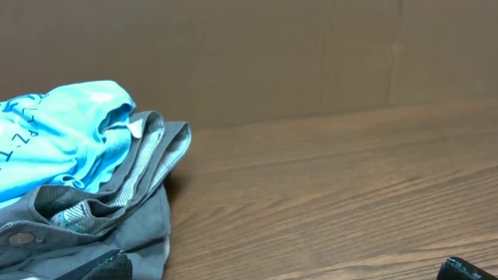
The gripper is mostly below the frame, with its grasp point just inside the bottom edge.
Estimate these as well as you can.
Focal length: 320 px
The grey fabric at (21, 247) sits 0.249 m from the gripper's fingertips.
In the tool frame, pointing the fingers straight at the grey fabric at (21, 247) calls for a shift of 0.199 m left and 0.097 m down.
